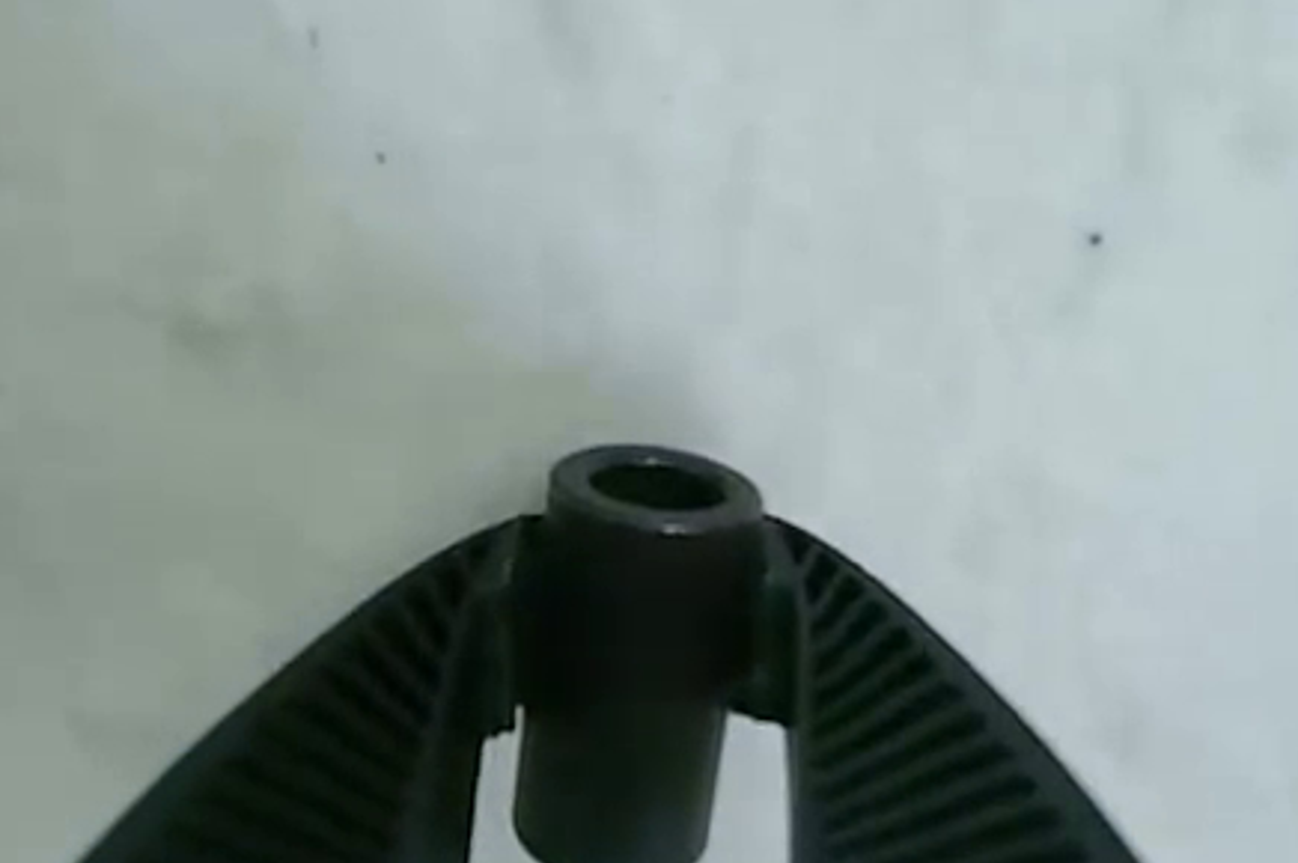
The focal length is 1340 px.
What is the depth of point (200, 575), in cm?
13.2
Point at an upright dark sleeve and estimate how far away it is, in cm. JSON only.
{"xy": [632, 700], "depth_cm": 11.4}
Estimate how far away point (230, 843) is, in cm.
8.6
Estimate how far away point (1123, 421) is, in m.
0.129
